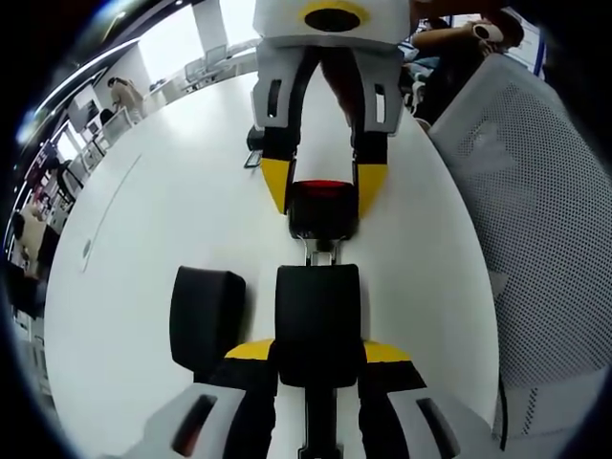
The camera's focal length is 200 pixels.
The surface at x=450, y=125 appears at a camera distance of 20.7 cm.
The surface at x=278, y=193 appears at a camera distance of 15.8 cm.
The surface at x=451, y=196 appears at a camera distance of 17.9 cm.
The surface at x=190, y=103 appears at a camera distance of 38.9 cm.
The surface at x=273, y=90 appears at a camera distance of 11.3 cm.
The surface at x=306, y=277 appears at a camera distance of 11.4 cm.
